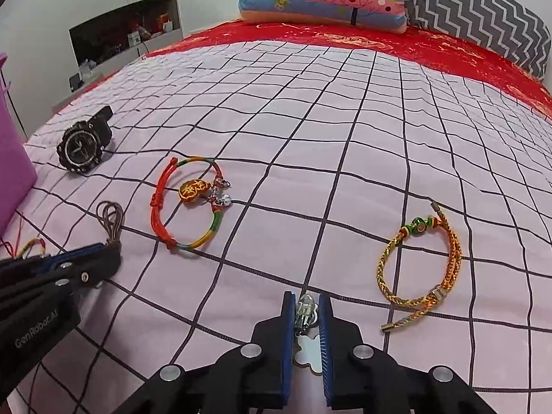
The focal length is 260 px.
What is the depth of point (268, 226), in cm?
14.1
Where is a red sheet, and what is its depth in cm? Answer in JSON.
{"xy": [450, 47], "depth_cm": 71.6}
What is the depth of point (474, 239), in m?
0.139
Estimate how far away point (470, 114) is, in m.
0.262
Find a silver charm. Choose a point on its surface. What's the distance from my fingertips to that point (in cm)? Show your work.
Where the fingertips would meet: at (307, 313), depth: about 12.9 cm
Silver charm: at (305, 313), depth: about 11.4 cm
Ahead = object depth - fingertip depth = 11.4 - 12.9 = -1.5 cm
Right of the fingertips: about -0.1 cm
Down from the fingertips: about -0.4 cm
Distance = sqrt(ahead^2 + right^2 + down^2) = sqrt((-1.5)^2 + (-0.1)^2 + (-0.4)^2) = 1.6 cm
